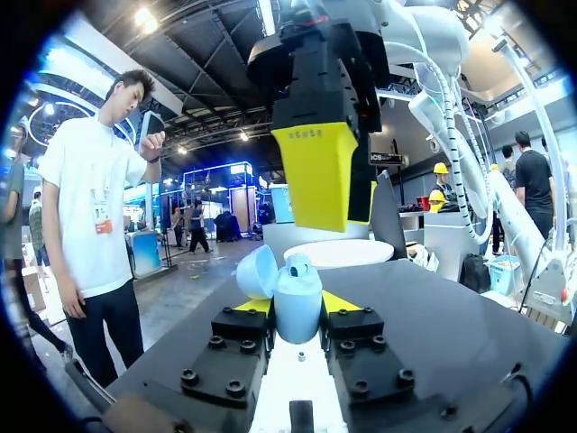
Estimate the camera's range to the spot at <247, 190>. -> 5.33 meters
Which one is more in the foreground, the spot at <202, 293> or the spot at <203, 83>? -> The spot at <202, 293>
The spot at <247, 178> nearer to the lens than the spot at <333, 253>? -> No
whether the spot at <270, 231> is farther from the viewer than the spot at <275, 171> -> No
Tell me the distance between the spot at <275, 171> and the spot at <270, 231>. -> 4.65 meters
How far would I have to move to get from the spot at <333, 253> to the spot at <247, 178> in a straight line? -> 4.95 meters
